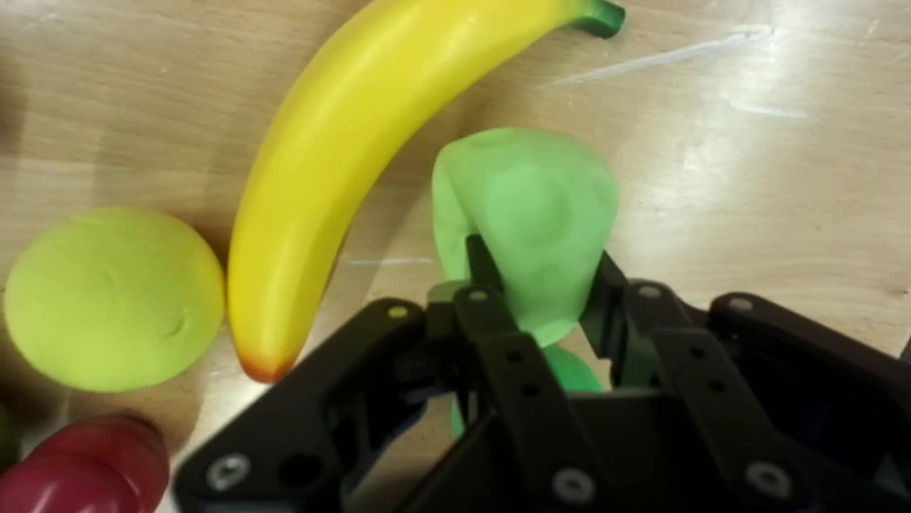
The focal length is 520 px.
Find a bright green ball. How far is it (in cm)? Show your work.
Position in the image: (115, 298)
Opposite edges: (114, 208), (114, 391)
Apparent size = 391 − 208 = 183 px
True size ≈ 5.7 cm
Depth = focal length × true size ÷ apparent size = 520 × 5.7 ÷ 183 = 16.2 cm
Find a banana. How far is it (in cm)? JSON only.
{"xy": [415, 48], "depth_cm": 14.0}
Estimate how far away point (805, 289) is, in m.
0.215
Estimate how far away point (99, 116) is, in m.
0.184
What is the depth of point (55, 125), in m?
0.185
